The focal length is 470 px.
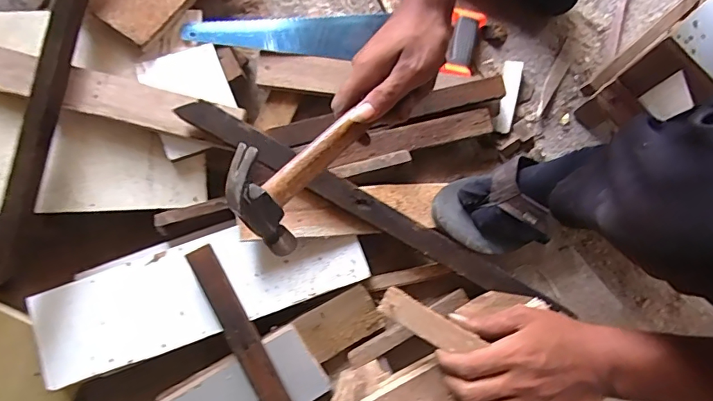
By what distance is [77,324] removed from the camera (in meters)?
0.57

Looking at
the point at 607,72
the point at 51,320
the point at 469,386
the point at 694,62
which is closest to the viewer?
the point at 469,386

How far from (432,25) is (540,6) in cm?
41.4

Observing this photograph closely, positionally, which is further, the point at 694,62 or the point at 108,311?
the point at 108,311

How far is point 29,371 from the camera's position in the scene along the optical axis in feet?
1.95

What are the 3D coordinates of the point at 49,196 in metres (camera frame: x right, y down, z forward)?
(-0.370, -0.005, 0.567)

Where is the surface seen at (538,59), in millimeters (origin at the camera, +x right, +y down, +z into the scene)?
(284, -221, 735)

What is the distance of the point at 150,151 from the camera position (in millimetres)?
603

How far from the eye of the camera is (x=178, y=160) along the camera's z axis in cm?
60.2

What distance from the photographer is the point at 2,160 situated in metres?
0.57

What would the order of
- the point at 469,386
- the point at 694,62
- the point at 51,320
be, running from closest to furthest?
the point at 469,386
the point at 694,62
the point at 51,320

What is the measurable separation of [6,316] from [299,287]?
366 mm

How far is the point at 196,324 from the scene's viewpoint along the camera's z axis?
0.58 m

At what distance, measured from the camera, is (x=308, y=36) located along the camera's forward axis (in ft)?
2.24

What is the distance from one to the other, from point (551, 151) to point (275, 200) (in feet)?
1.63

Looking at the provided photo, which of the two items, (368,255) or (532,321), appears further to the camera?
(368,255)

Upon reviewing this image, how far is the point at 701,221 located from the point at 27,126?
639mm

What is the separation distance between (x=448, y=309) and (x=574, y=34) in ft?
1.59

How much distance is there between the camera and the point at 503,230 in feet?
2.00

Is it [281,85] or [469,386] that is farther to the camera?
[281,85]

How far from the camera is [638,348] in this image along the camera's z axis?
362 mm

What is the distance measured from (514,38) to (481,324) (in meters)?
0.51

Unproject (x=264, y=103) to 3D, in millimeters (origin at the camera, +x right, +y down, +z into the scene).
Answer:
(-129, -136, 659)
